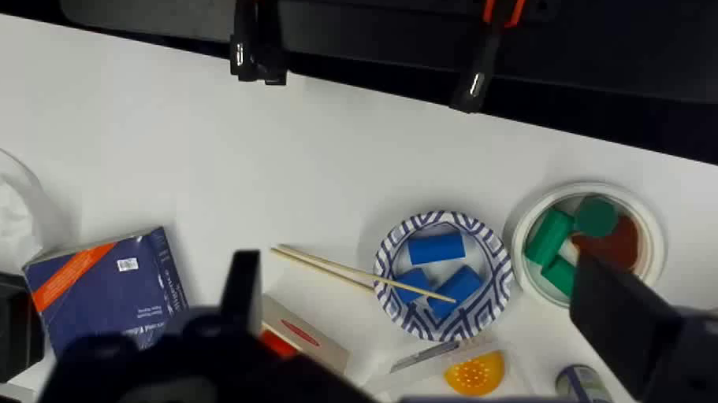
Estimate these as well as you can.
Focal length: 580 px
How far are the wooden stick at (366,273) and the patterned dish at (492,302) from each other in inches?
5.7 in
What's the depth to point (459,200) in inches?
26.4 in
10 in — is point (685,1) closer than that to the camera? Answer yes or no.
no
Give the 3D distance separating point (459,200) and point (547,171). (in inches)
3.8 in
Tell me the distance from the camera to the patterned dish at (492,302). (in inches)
25.8 in
